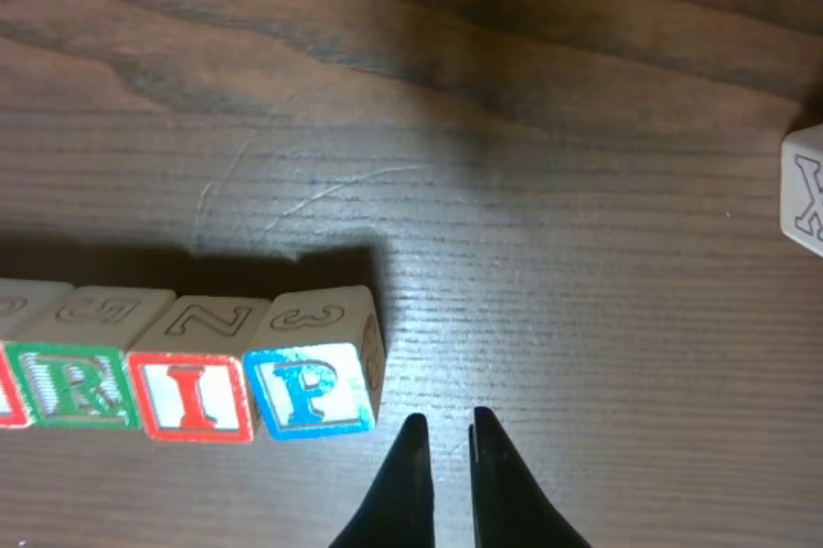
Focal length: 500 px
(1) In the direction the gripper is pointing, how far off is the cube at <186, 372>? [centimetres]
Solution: about 3.2 centimetres
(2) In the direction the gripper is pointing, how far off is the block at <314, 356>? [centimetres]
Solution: about 3.3 centimetres
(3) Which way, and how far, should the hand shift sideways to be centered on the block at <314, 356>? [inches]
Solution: left 1.2 inches
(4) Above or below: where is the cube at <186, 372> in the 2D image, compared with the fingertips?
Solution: above
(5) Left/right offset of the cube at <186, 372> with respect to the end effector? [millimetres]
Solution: left 65 millimetres
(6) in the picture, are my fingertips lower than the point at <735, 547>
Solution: no
